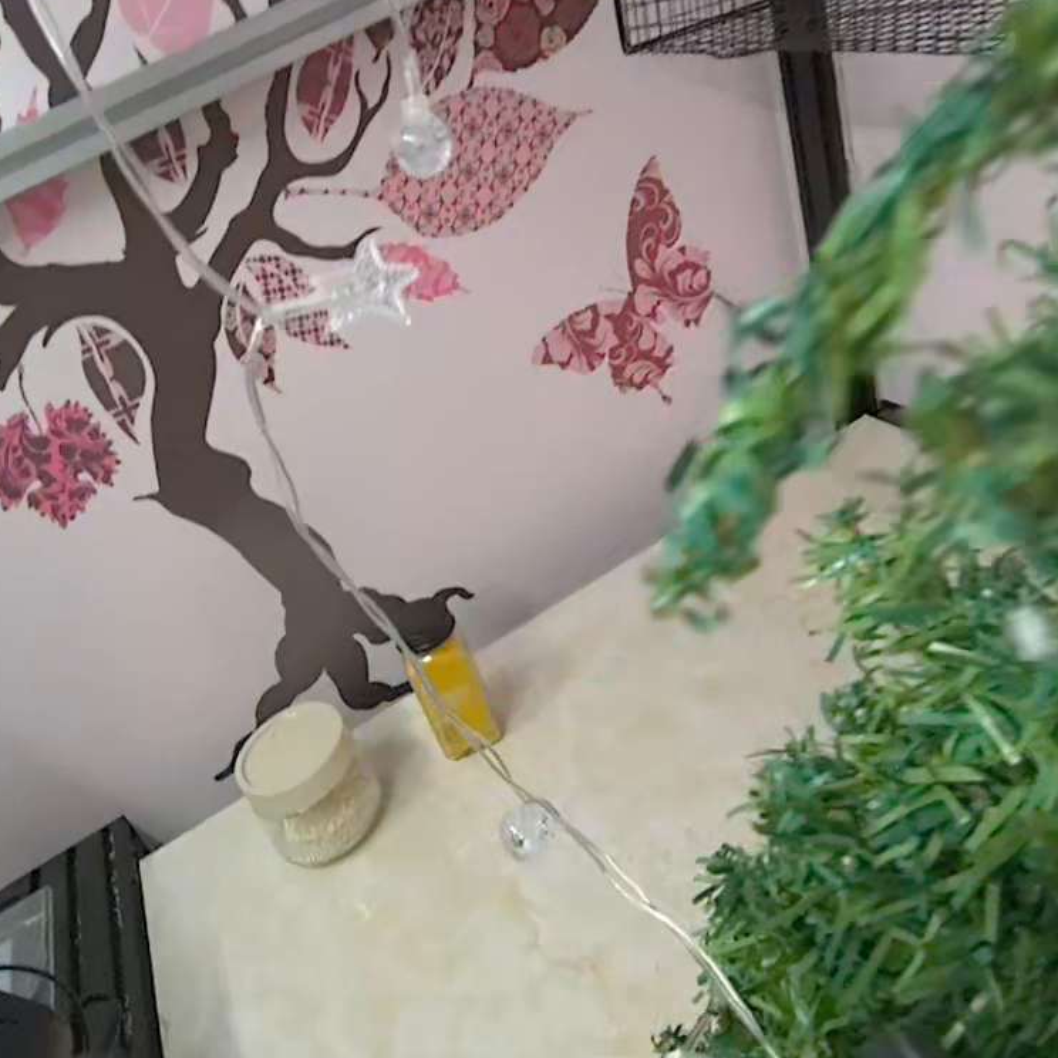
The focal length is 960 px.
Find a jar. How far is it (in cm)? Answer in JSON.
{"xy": [313, 789], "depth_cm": 62.6}
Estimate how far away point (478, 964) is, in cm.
55.9
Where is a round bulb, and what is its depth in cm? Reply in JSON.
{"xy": [427, 144], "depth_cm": 68.7}
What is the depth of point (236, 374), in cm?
69.4
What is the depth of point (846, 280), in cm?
8.8
